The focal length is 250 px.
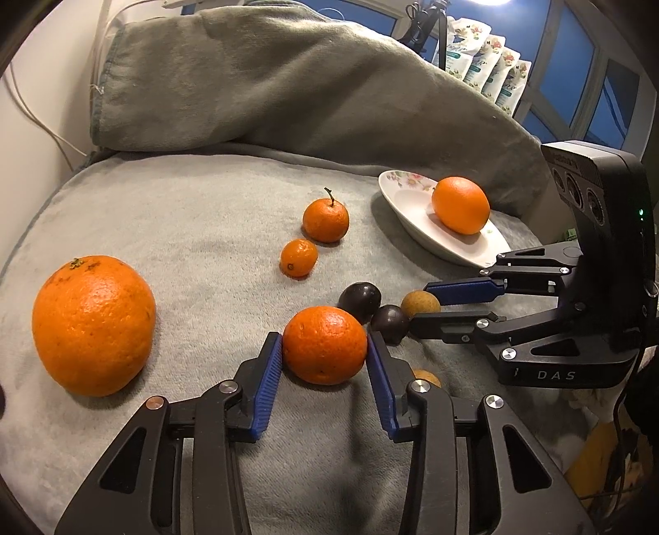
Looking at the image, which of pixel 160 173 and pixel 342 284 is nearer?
pixel 342 284

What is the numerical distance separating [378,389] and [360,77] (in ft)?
1.051

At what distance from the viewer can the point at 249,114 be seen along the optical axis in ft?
0.778

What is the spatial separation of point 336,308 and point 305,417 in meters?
0.054

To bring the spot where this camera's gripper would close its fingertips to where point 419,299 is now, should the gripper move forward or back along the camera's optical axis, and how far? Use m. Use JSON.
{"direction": "forward", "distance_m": 0.023}

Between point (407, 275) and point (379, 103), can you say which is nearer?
point (407, 275)

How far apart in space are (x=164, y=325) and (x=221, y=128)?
23.4 centimetres

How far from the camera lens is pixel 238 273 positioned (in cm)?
15.8

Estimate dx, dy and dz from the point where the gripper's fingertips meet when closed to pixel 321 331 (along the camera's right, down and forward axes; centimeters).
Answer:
(-0.1, -1.0, -2.6)

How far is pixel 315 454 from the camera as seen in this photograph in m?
0.092

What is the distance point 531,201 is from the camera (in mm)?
417

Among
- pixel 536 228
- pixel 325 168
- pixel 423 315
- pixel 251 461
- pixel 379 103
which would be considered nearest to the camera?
pixel 251 461

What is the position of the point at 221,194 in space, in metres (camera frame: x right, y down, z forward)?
(-0.094, -0.072, 0.211)

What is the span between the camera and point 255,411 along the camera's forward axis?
70mm

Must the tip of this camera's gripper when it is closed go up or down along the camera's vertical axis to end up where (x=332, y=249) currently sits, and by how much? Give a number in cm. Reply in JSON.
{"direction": "up", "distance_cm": 5.4}

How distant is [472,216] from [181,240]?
0.927ft

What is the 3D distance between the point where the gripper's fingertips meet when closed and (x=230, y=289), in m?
0.064

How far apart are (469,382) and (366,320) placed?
0.084m

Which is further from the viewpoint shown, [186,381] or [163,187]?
[163,187]

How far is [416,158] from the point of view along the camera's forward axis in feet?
1.111

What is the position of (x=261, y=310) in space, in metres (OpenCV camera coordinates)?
(-0.036, 0.021, 0.143)

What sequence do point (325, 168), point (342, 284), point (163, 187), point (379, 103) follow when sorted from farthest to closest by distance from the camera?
point (325, 168), point (379, 103), point (163, 187), point (342, 284)

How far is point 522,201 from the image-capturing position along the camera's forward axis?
417 mm

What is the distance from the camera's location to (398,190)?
0.901ft

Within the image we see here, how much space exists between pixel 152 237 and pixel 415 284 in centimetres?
20.8

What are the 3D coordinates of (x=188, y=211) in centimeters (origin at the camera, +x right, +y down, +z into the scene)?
(-11.3, -5.2, 18.5)

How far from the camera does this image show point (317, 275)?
0.174m
